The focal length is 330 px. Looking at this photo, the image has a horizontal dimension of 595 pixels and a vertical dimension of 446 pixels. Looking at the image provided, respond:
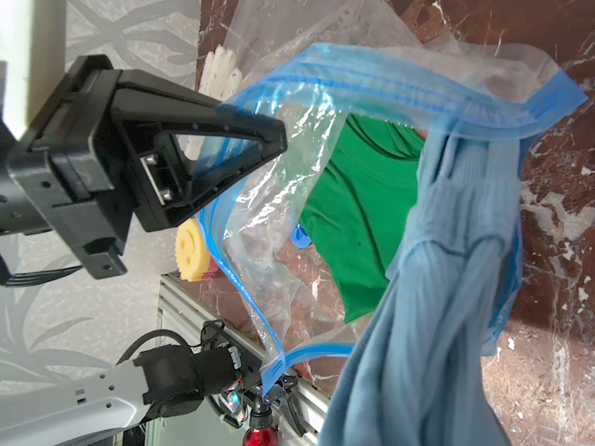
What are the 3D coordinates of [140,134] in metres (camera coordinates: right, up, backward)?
(-0.069, 0.037, -0.168)

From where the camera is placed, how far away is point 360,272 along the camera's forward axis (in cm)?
36.8

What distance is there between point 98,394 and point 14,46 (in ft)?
1.256

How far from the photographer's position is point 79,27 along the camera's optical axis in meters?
0.649

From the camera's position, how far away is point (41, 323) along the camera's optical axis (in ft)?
2.276

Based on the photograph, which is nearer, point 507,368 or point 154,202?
point 154,202

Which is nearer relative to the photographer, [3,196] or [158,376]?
[3,196]

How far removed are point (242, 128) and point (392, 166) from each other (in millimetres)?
203

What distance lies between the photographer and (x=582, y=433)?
218 millimetres

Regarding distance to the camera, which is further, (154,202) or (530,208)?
(530,208)

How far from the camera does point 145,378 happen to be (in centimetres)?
45.8

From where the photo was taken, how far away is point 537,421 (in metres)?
0.241

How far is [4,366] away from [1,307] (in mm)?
102

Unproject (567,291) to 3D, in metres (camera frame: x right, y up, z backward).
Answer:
(0.210, -0.050, -0.227)

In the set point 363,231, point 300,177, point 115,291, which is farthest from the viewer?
point 115,291

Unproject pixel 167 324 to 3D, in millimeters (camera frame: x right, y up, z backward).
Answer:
(-272, -206, -778)

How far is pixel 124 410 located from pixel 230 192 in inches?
13.91

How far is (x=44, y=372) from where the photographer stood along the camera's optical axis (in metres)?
0.712

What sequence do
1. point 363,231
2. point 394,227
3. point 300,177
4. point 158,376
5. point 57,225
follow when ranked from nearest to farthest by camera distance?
point 57,225 < point 300,177 < point 394,227 < point 363,231 < point 158,376

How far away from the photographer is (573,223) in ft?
0.740

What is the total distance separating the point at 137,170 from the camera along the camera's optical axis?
0.174 metres

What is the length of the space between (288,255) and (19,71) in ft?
1.180

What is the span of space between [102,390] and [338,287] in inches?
11.44
